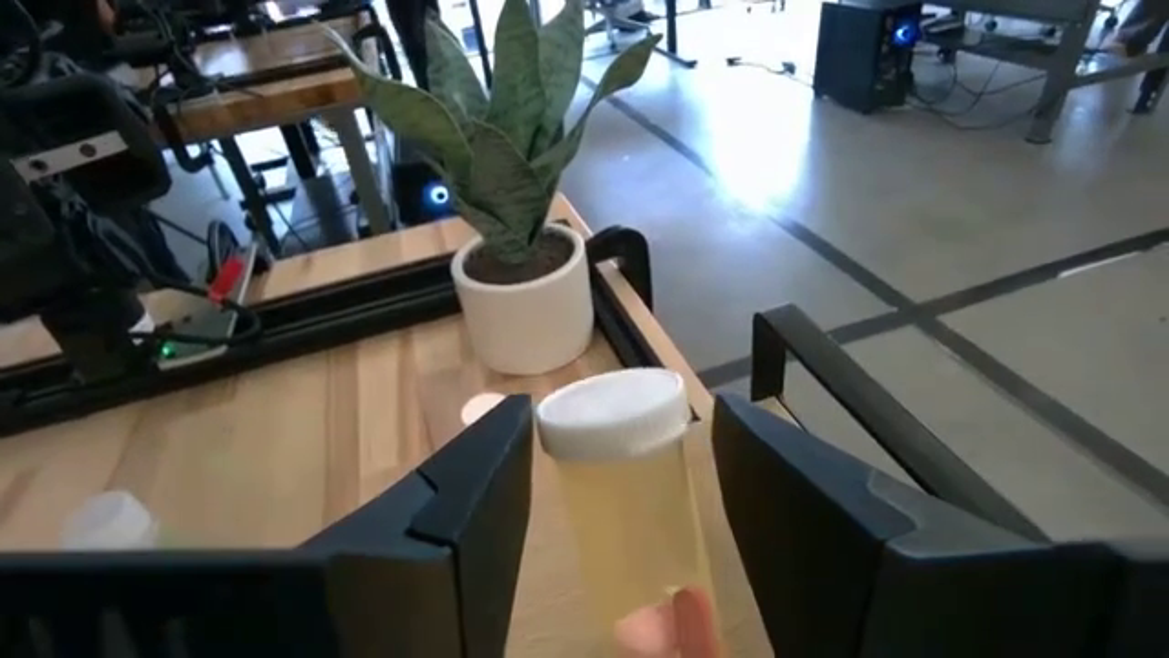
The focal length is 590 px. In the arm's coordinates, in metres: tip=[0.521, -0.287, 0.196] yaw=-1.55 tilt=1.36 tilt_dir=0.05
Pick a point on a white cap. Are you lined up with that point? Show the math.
White cap: pixel (612, 415)
Where the gripper would land, going straight down: (631, 426)
Error right in the image: about -0.003 m
Error up in the image: about -0.003 m
Image right, in the arm's axes = (cos(yaw), sin(yaw)) = (cos(-1.55), sin(-1.55)) = (0.021, -1.000)
Image up, in the arm's axes = (-sin(yaw), cos(yaw)) = (1.000, 0.021)
Move = error right * image right + error up * image up = -0.003 * (0.021, -1.000) + (-0.003) * (1.000, 0.021) = (-0.003, 0.003) m
Goal = tip + move = (0.521, -0.287) + (-0.003, 0.003) = (0.518, -0.284) m
Length of the move = sqrt((-0.003)^2 + 0.003^2) = 0.004 m
Lined up (within 0.02 m)? 0.004 < 0.02, so yes
